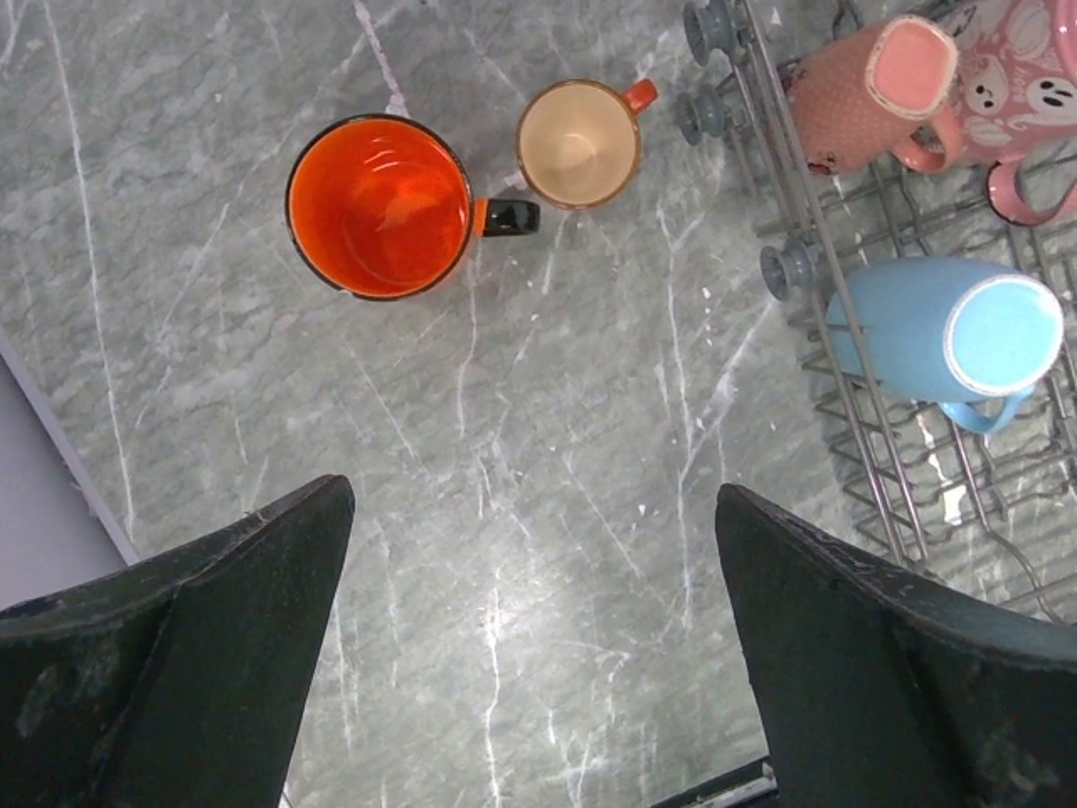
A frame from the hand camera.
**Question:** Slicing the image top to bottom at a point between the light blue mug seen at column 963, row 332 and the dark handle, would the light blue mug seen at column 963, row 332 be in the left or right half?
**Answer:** right

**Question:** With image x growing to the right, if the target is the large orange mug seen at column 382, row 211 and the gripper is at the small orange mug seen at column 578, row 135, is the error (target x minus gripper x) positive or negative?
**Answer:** negative

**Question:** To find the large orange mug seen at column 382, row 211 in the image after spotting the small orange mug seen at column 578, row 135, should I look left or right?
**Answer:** left

